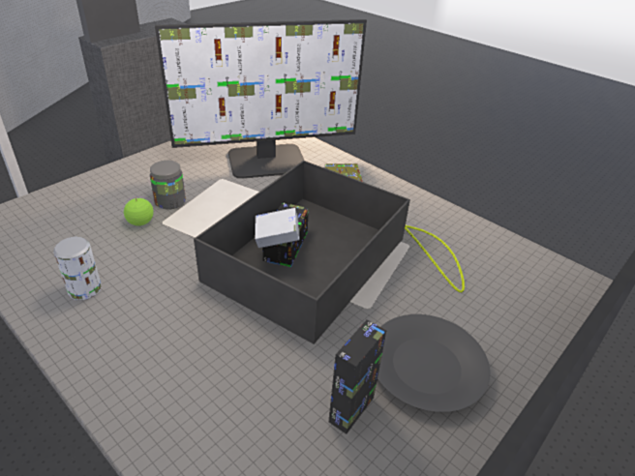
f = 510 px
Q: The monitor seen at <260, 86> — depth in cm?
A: 137 centimetres
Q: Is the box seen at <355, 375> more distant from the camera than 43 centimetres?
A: yes
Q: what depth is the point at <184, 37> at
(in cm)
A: 124 centimetres
